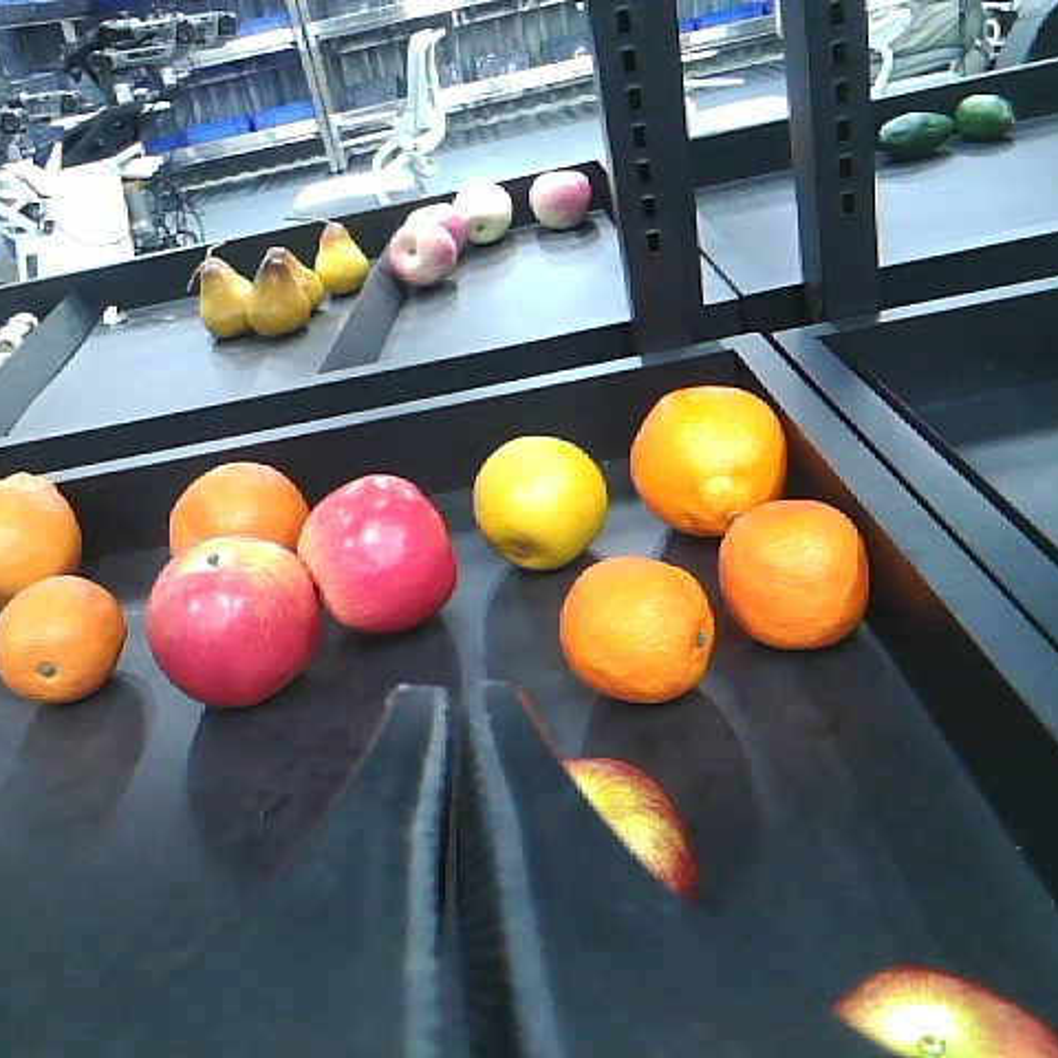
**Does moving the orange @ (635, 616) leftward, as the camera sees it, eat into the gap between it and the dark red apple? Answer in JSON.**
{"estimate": "yes"}

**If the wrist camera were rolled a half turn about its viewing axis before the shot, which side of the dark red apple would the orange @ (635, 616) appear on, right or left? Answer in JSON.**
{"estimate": "left"}

